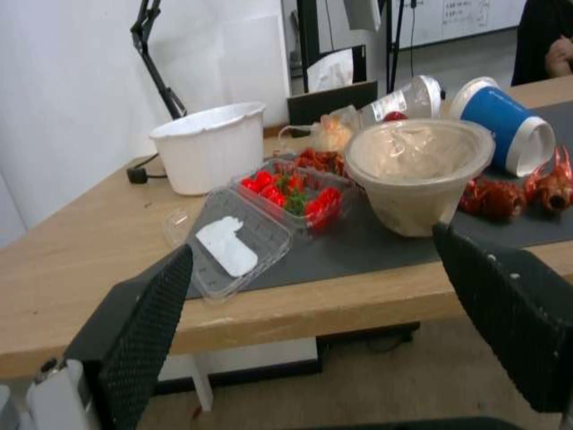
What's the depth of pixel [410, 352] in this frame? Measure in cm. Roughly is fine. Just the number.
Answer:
113
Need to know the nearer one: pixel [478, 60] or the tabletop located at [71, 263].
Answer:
tabletop located at [71, 263]
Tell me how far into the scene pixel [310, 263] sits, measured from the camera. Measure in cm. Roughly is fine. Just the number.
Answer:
30
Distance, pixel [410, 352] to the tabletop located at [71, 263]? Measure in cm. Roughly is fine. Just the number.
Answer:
112
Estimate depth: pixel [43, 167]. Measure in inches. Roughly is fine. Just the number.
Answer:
35
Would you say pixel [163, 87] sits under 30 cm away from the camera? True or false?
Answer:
false
